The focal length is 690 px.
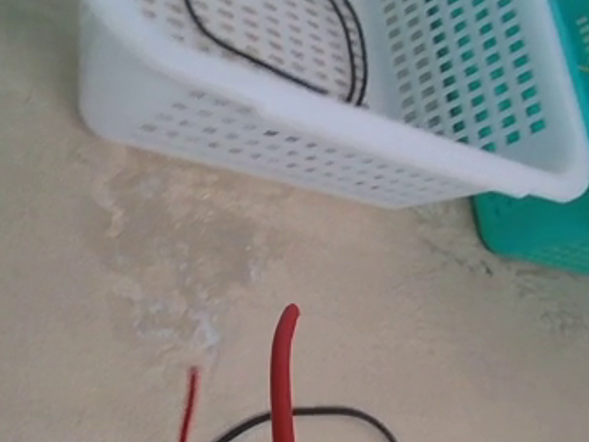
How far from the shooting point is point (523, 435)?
39.8 centimetres

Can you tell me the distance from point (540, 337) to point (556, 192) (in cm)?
16.3

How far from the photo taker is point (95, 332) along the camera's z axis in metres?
0.269

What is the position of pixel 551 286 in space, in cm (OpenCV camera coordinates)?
(17.9, 4.6, 47.9)

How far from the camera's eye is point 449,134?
1.307ft

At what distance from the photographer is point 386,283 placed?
0.381 metres

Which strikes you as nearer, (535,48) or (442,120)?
(535,48)

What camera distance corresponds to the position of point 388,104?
43.2 cm

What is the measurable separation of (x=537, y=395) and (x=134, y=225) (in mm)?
274

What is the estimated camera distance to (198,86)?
0.216 metres

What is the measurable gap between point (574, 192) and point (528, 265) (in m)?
0.156

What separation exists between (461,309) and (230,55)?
0.200 meters

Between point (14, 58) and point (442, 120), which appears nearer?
point (14, 58)

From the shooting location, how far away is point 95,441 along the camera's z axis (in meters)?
0.251

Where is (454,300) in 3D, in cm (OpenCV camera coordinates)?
(9.6, 4.8, 41.0)

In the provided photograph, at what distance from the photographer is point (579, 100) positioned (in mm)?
365

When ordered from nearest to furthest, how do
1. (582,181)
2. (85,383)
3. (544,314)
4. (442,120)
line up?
(85,383) < (582,181) < (442,120) < (544,314)

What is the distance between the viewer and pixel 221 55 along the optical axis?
0.366 meters

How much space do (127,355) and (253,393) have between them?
6.1 cm

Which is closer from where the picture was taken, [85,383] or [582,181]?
[85,383]

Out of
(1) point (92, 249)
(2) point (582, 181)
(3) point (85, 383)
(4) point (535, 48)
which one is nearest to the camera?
(3) point (85, 383)

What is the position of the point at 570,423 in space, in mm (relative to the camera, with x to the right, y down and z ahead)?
(176, 129, 430)

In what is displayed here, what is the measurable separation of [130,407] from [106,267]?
5.9cm
